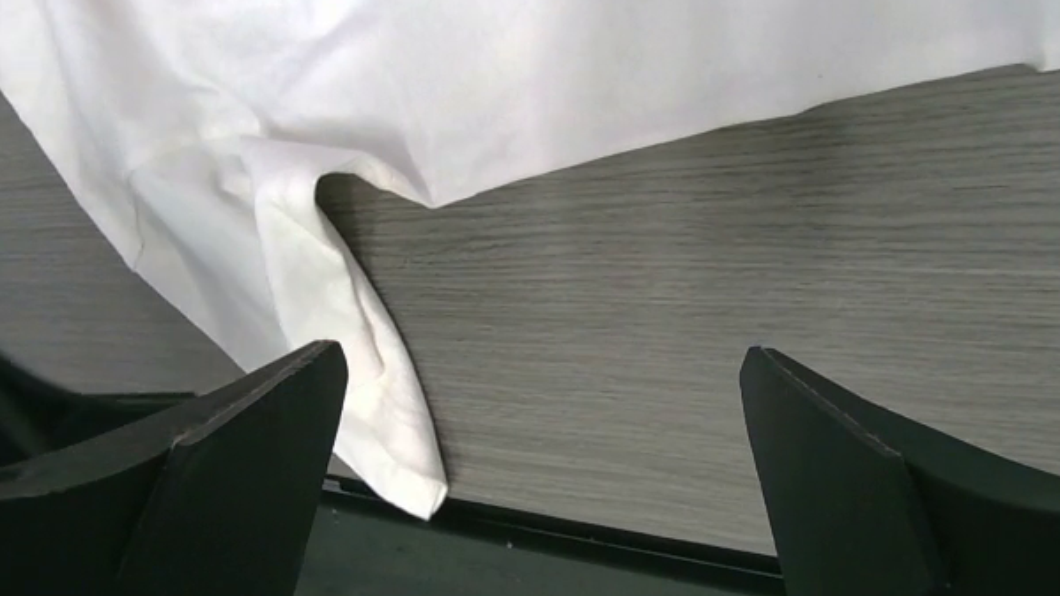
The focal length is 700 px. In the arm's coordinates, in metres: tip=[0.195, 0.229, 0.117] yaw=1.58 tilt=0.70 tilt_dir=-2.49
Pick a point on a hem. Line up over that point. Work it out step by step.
Hem: pixel (733, 117)
Where the gripper would land: (682, 246)
Gap right in the picture ≈ 0.014 m
Gap up in the picture ≈ 0.045 m
Picture right, in the arm's axes = (cos(yaw), sin(yaw)) = (cos(1.58), sin(1.58)) = (-0.009, 1.000)
Picture up, in the arm's axes = (-sin(yaw), cos(yaw)) = (-1.000, -0.009)
Move = gap right × picture right + gap up × picture up = 0.014 × (-0.009, 1.000) + 0.045 × (-1.000, -0.009) = (-0.045, 0.014) m
Target = tip + move = (0.195, 0.229) + (-0.045, 0.014) = (0.150, 0.243) m
Length of the move = √((-0.045)² + 0.014²) = 0.047 m
Lined up already (within 0.02 m)? 0.047 ≥ 0.02, so no
